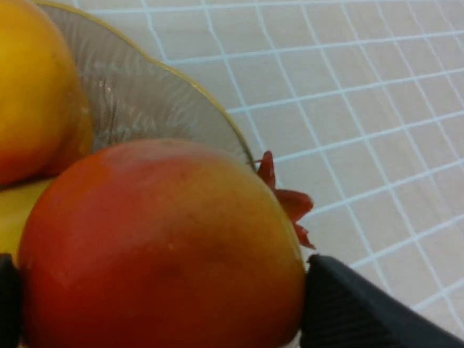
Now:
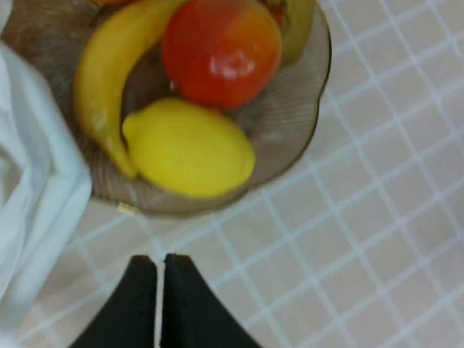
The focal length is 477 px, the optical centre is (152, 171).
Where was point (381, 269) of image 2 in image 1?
out of view
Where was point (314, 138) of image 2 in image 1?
out of view
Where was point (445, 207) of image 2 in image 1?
out of view
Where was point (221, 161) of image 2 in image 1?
out of view
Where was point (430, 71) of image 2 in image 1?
hidden
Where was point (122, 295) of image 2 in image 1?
on the gripper
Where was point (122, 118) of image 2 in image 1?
out of view
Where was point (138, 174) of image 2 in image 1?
out of view
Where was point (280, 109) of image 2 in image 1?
out of view
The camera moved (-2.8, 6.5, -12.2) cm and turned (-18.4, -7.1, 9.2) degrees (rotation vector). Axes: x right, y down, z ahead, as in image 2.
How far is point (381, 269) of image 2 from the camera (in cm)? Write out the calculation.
Match in image 1: out of view, so can't triangulate
Depth ≈ 38.8 cm
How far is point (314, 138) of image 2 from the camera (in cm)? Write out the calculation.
Match in image 1: out of view, so can't triangulate
Depth ≈ 38.5 cm
